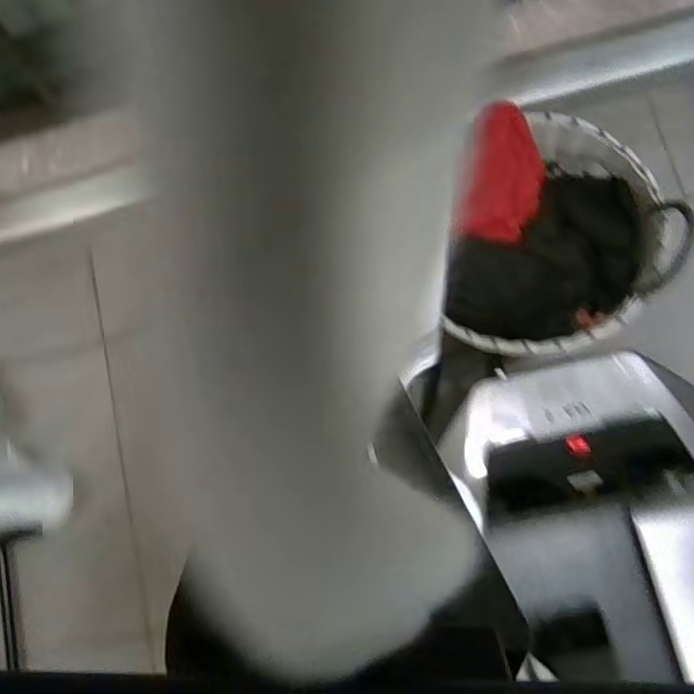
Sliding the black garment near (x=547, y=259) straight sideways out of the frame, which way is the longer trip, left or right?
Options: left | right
left
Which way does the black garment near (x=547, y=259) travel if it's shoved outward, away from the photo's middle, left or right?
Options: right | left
right
